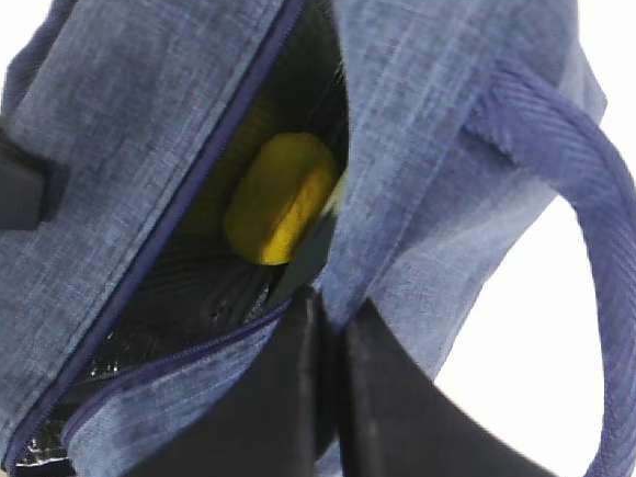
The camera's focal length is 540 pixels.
Find the distance between the spot at pixel 169,462 and the camera. No need to be exact. Write numbers in words.
Answer:
Six centimetres.
Find the distance between the spot at pixel 309,321 and the camera. No need to be exact. Write numbers in words.
Answer:
Ten centimetres.
Find the distance between the spot at pixel 611,77 and the camera. No need to be exact. Write numbers in words.
Answer:
Twenty-eight centimetres.
Find the distance between the spot at pixel 401,419 and the camera. No need to be exact. Write numbers in words.
Answer:
Seven centimetres.
Find the distance between the spot at pixel 555,408 and the camera. No need to be exact. Write numbers in words.
Answer:
Twenty-eight centimetres.
Find the distance between the spot at pixel 578,381 and the camera. No need to be exact. Write numbers in words.
Answer:
Twenty-seven centimetres.
How far from the camera would you say the spot at pixel 461,451 is? No need to be exact. Write numbers in words.
Answer:
Six centimetres.
What's the 3D distance the spot at pixel 611,77 to the spot at pixel 401,419? No need to be exact. Write numbers in words.
Answer:
Twenty-eight centimetres.
